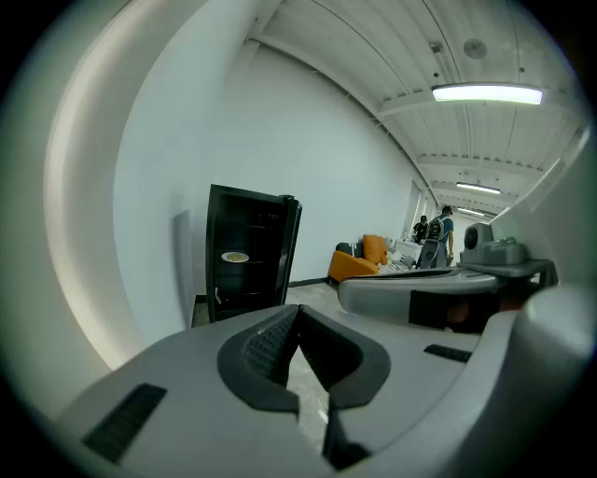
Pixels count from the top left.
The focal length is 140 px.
Camera-wise, the point at (399, 210) or the point at (175, 234), which is closer? Answer in JSON. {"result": "point at (175, 234)"}
Camera distance of the point at (355, 158)? In feet, please. No need to be exact. Answer in JSON. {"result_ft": 6}
Tell me how far into the scene the point at (356, 220) sits, measured from the camera. In feet, please. No need to be exact. Answer in JSON. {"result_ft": 7}
